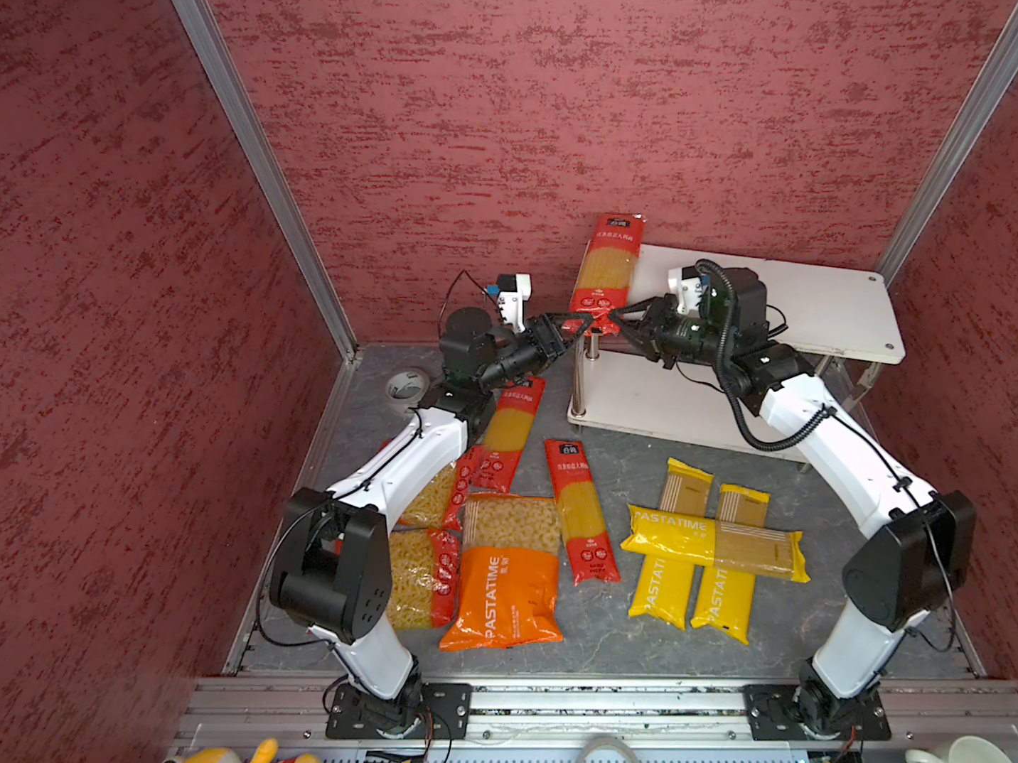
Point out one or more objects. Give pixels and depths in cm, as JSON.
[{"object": "grey ring", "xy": [607, 739], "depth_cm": 74.5}, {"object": "yellow spaghetti bag", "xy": [724, 598], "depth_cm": 84.7}, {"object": "aluminium base rail", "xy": [520, 733], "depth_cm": 74.1}]
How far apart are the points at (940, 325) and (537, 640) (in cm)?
89.8
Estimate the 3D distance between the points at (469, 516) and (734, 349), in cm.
55.4
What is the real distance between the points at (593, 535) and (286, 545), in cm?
54.1
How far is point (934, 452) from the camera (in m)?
0.957
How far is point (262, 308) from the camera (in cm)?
93.3
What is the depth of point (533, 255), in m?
1.062
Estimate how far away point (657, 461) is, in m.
1.037
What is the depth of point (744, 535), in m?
0.893
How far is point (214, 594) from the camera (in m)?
0.812
